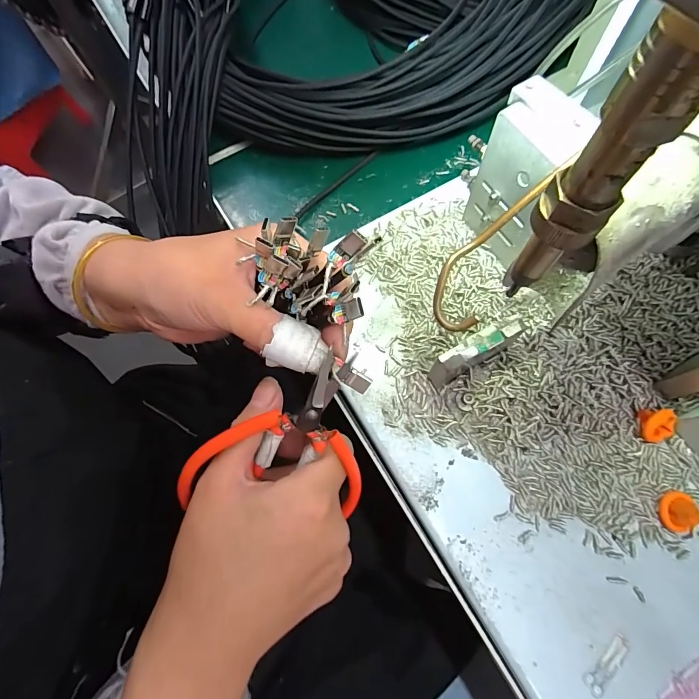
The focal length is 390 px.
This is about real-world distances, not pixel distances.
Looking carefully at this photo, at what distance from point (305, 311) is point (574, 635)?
20.6 centimetres

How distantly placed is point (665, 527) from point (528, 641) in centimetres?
9.4

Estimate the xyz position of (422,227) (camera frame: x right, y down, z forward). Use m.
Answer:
(0.051, -0.086, 0.276)

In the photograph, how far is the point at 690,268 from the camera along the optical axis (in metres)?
0.254

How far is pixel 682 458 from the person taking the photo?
0.218 metres

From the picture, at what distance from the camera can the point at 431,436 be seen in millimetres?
227

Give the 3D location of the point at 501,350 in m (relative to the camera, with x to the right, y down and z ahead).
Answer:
(0.091, 0.001, 0.234)

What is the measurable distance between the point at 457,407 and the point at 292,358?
0.367 feet

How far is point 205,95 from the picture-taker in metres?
0.293

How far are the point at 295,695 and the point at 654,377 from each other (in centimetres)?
38.0

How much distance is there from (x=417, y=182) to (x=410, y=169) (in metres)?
0.013

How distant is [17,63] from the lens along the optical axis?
1.084 m

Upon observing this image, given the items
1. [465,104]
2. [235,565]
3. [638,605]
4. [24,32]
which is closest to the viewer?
[235,565]

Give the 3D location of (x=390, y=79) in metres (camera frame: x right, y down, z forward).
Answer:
(0.029, -0.189, 0.276)

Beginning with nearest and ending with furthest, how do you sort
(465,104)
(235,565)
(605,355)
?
1. (235,565)
2. (605,355)
3. (465,104)

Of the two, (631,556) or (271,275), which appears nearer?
(271,275)

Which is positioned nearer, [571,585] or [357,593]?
[571,585]

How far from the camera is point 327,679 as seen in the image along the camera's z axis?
0.351 m

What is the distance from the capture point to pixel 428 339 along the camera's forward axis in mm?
246

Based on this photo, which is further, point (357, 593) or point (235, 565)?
point (357, 593)

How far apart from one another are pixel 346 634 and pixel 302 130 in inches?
17.66

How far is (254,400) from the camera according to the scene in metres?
0.186

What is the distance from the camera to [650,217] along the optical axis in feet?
0.430
